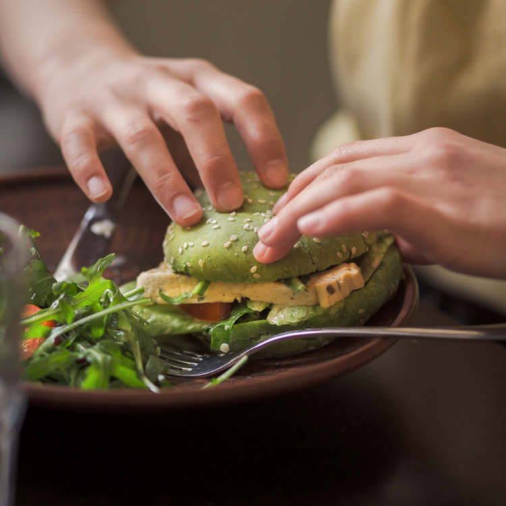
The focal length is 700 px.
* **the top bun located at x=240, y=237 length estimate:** 10.1 centimetres
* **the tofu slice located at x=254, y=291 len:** 11.1 centimetres
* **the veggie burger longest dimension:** 13.3 centimetres
